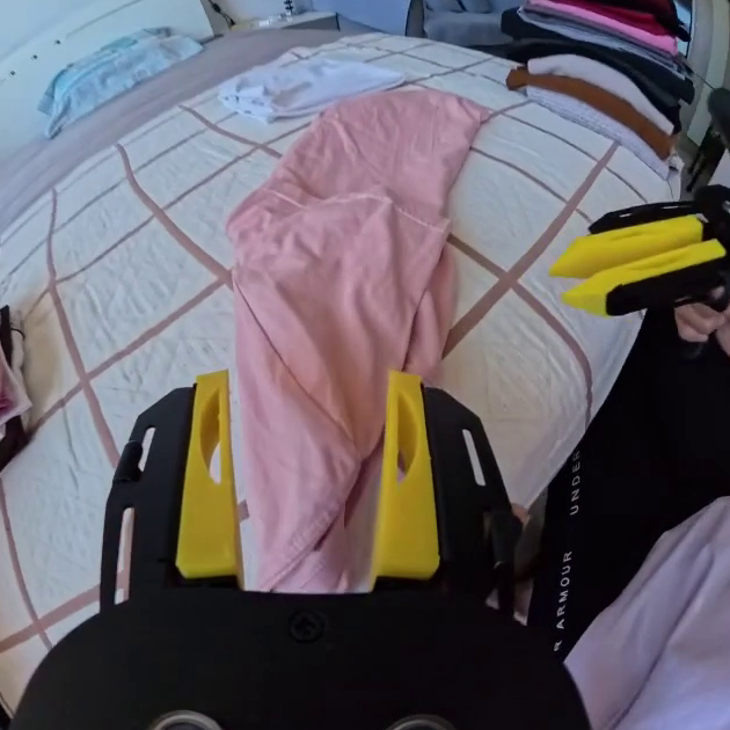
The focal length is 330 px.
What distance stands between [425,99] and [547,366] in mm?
602

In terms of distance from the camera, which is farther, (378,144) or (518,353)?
(378,144)

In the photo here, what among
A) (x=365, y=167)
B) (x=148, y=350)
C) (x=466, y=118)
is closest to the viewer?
(x=148, y=350)

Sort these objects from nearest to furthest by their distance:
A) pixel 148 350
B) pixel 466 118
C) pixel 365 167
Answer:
pixel 148 350 < pixel 365 167 < pixel 466 118

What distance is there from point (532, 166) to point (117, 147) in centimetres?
99.5

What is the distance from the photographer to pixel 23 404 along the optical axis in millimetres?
253

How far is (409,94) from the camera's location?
559 millimetres

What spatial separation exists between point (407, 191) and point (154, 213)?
40.4cm

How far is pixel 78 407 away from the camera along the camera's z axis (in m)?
0.28

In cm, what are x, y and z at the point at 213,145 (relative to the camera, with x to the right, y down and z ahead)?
(-28.1, -45.4, 52.7)

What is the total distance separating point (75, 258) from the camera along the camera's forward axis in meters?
0.40

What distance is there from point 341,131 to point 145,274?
0.39 meters

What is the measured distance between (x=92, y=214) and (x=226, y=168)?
0.30 metres

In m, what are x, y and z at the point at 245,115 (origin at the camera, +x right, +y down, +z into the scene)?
(-0.240, -0.577, 0.584)

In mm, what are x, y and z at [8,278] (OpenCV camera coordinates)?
(-742, -204, 400)

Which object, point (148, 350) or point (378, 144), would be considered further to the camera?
point (378, 144)

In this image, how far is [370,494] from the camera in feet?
0.83

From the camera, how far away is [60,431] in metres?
0.27

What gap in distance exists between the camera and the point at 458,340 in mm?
324

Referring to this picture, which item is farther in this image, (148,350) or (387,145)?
(387,145)

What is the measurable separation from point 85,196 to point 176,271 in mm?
482

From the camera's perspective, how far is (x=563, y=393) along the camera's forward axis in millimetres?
314

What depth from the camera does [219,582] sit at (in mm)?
55
